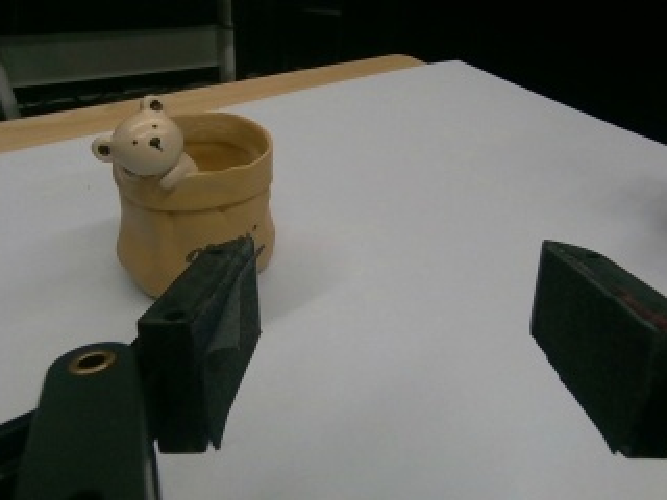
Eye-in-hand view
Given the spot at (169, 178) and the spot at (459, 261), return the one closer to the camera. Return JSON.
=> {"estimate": "spot at (169, 178)"}
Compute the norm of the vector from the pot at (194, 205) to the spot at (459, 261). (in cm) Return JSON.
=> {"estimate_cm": 17.8}
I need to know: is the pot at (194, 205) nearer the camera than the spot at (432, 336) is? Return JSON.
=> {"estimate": true}
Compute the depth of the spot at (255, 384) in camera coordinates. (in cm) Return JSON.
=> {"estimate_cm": 21.5}
